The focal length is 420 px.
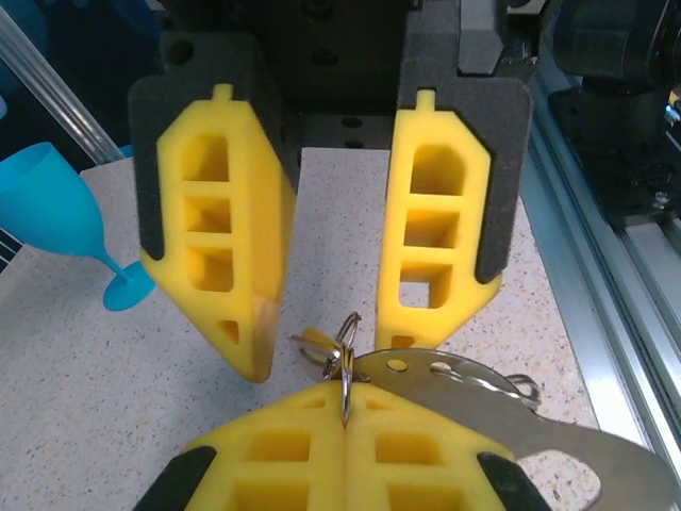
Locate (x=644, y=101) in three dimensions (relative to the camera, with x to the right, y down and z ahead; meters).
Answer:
(0.233, -0.117, 0.314)

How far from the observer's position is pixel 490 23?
0.257 feet

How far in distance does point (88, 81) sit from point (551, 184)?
2.464 feet

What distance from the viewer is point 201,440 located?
0.221ft

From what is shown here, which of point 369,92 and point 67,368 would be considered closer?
point 369,92

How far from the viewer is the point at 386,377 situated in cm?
9.0

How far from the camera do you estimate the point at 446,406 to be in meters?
0.10

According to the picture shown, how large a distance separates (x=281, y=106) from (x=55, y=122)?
2.656 feet

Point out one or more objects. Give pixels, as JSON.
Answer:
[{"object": "keyring", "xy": [347, 357]}]

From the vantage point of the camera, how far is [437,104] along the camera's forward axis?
0.08 meters

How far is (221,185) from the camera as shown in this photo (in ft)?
0.28

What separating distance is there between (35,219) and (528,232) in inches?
16.60

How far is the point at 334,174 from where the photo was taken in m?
0.49

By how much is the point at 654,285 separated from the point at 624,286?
17 mm

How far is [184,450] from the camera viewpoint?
0.212 feet

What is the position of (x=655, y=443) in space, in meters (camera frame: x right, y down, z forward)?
(0.173, 0.103, 0.225)

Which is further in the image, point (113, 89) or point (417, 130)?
point (113, 89)

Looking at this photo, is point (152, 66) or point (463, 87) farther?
point (152, 66)
